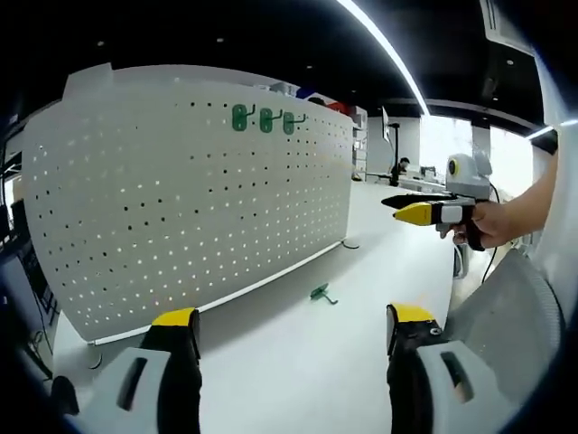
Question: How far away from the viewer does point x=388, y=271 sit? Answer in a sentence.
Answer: Seen from the camera, point x=388, y=271 lies at a depth of 0.413 m.

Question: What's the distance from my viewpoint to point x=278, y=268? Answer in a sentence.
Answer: In camera coordinates, point x=278, y=268 has a depth of 0.405 m.

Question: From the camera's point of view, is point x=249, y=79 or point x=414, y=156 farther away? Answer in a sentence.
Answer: Of point x=414, y=156 and point x=249, y=79, the one farther from the camera is point x=414, y=156.

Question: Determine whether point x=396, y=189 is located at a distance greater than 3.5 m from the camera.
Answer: Nope

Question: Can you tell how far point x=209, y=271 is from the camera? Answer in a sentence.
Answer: The range from the camera to point x=209, y=271 is 0.291 m.

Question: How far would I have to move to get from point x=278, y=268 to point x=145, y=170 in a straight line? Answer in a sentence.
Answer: Between point x=278, y=268 and point x=145, y=170, the distance is 0.319 m.

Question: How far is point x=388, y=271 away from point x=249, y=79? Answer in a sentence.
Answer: The actual distance between point x=388, y=271 and point x=249, y=79 is close to 3.381 m.

